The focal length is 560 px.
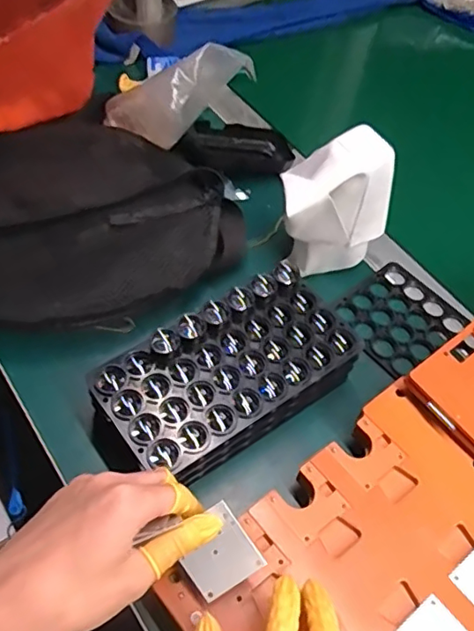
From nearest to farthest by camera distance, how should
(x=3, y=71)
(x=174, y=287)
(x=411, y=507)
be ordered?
(x=411, y=507), (x=3, y=71), (x=174, y=287)

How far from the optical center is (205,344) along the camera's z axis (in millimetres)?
428

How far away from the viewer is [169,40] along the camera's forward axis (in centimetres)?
71.4

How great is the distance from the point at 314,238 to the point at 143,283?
15.8 cm

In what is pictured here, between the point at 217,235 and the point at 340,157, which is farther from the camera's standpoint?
the point at 217,235

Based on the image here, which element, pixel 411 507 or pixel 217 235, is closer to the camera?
pixel 411 507

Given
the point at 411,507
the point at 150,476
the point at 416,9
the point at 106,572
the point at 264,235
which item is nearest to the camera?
the point at 106,572

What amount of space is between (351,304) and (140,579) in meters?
0.319

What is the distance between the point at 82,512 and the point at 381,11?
0.853 meters

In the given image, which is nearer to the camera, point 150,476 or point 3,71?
point 150,476

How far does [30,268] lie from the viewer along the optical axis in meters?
0.499

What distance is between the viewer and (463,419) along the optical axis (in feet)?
1.346

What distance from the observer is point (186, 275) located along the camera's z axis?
520 mm

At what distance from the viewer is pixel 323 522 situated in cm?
37.7

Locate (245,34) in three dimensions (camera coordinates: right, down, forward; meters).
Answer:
(0.009, -0.376, 0.796)

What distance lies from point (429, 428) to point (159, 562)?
0.760ft

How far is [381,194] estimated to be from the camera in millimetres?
490

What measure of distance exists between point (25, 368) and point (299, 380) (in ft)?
0.763

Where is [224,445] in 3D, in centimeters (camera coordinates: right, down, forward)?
(-1.0, 9.6, 39.4)

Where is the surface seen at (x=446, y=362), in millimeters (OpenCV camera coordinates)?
(160, 38, 433)

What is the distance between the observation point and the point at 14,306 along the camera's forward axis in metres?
0.487

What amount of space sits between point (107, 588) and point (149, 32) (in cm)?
64.8

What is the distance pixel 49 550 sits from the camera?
0.920 feet
